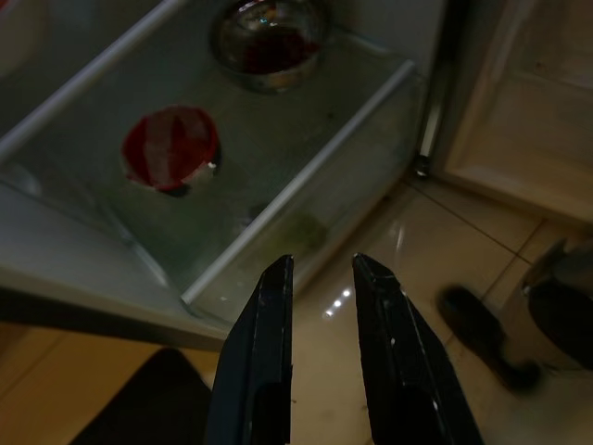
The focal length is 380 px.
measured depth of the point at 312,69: 55.2 centimeters
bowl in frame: 1
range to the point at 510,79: 49.3 centimeters
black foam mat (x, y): can't see any black foam mat
